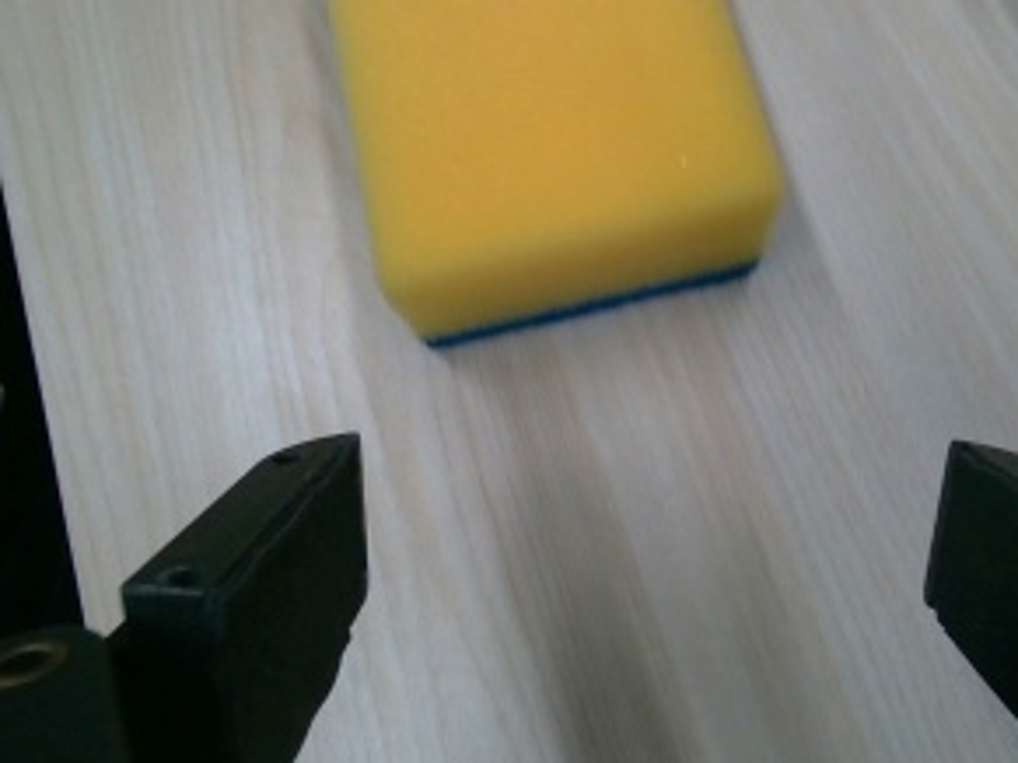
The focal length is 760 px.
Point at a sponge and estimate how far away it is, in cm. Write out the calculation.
Location: (550, 148)
Opposite edges: (363, 177), (762, 102)
Size in the image = sqrt((762 - 363)^2 + (177 - 102)^2) = 406 px
True size ≈ 6.9 cm
Distance = focal length * true size / size in the image = 760 * 6.9 / 406 = 12.9 cm
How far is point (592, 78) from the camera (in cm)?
12.9
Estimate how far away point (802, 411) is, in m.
0.150
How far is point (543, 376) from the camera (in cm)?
15.5
